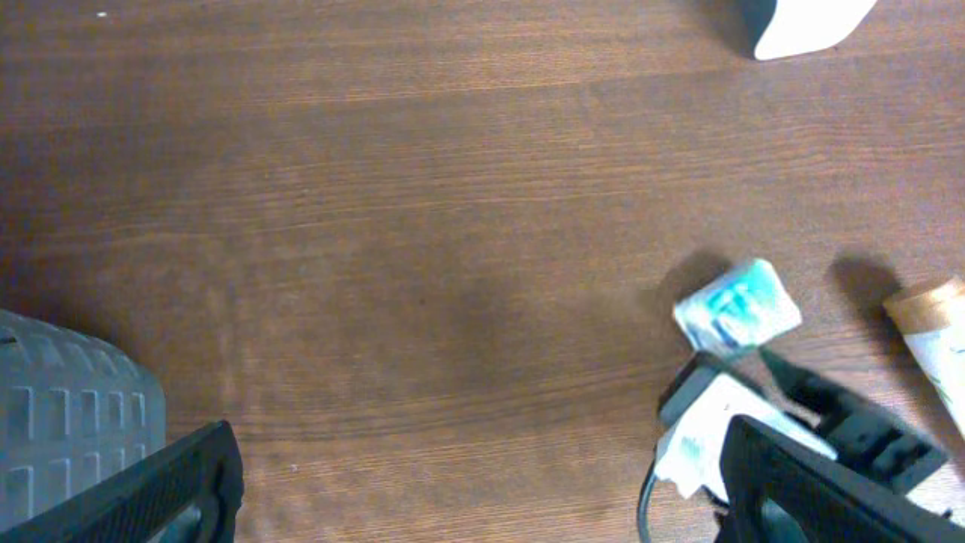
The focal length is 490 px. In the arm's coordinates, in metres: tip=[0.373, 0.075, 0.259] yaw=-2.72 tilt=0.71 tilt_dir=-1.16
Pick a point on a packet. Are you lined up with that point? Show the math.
Packet: at (736, 306)
Going straight down, the gripper lands at: (477, 413)
Offset right in the picture ≈ 0.182 m
Offset up in the picture ≈ 0.074 m
Picture right, in the arm's axes = (cos(yaw), sin(yaw)) = (cos(-2.72), sin(-2.72)) = (-0.912, -0.409)
Picture up, in the arm's axes = (-sin(yaw), cos(yaw)) = (0.409, -0.912)
Move = offset right × picture right + offset up × picture up = 0.182 × (-0.912, -0.409) + 0.074 × (0.409, -0.912) = (-0.136, -0.142) m
New position = tip + move = (0.373, 0.075) + (-0.136, -0.142) = (0.237, -0.067) m
Length of the move = √((-0.136)² + (-0.142)²) = 0.197 m
Lined up (within 0.02 m)? 0.197 ≥ 0.02, so no
